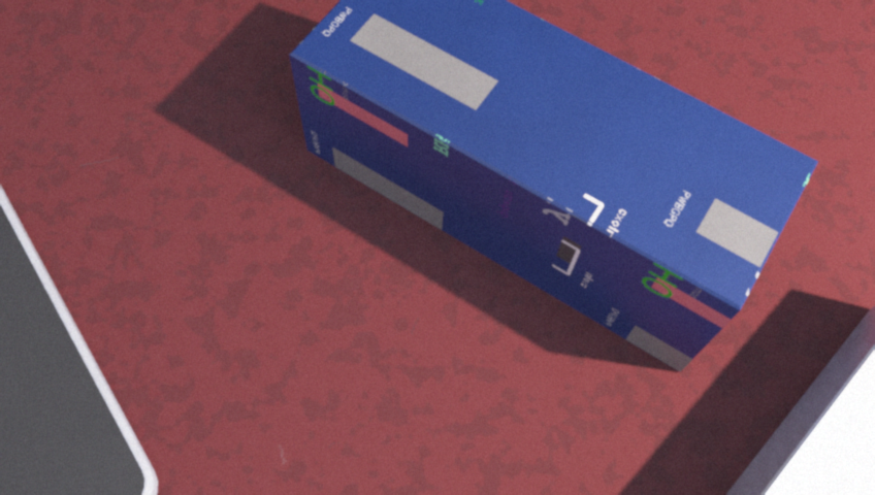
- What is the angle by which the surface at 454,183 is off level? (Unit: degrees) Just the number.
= 90
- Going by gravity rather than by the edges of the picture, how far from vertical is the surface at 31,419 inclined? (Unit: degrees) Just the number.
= 90
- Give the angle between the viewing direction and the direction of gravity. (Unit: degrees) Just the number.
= 26
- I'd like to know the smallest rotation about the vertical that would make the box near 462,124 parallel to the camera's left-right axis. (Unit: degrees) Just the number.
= 33
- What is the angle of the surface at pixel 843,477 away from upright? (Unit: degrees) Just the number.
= 90
